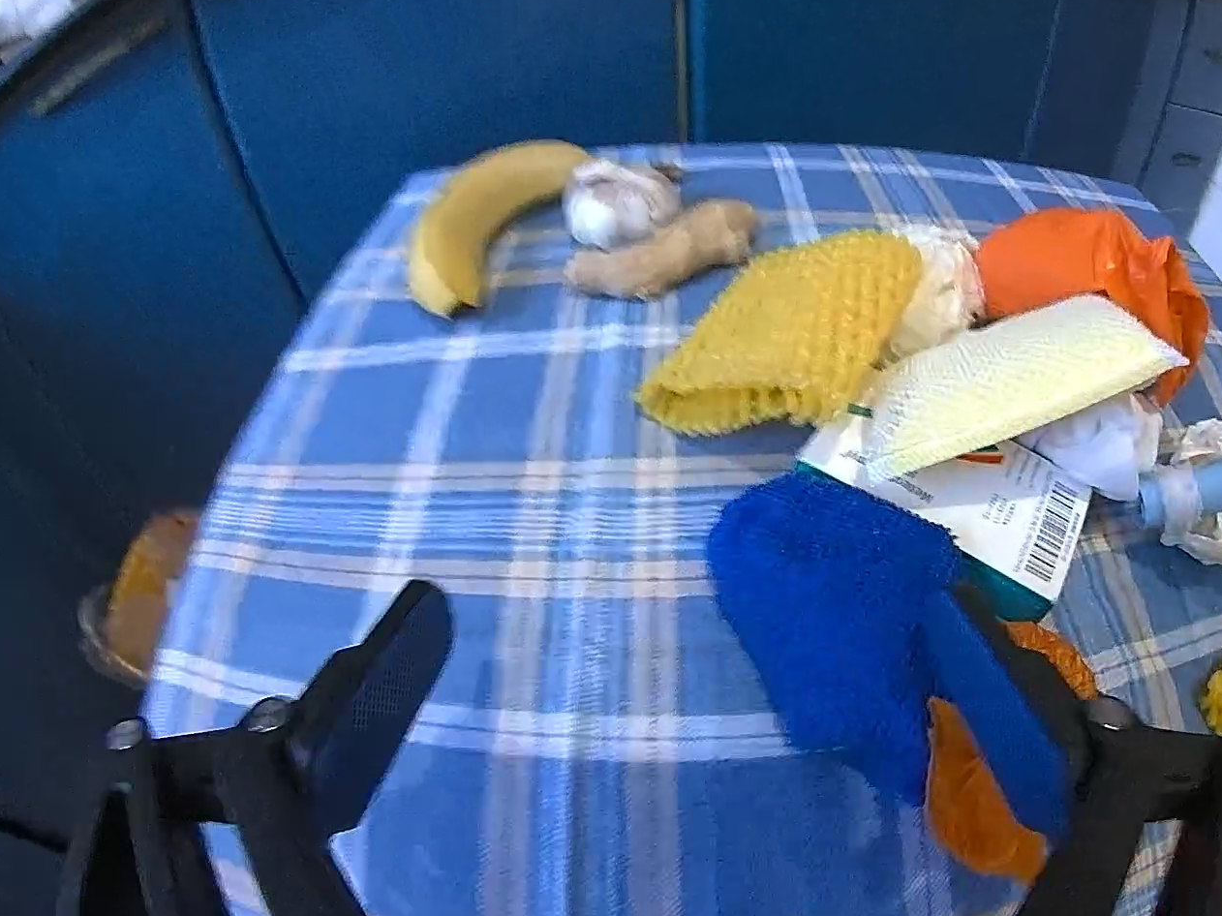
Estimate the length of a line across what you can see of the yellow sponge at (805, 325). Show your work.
Real span ≈ 8.7 cm
Endpoints: (712, 433), (885, 234)
Span in the image = sqrt((885 - 712)^2 + (433 - 234)^2) = 264 px
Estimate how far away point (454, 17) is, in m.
0.35
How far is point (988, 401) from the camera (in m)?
0.14
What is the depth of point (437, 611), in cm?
10.3
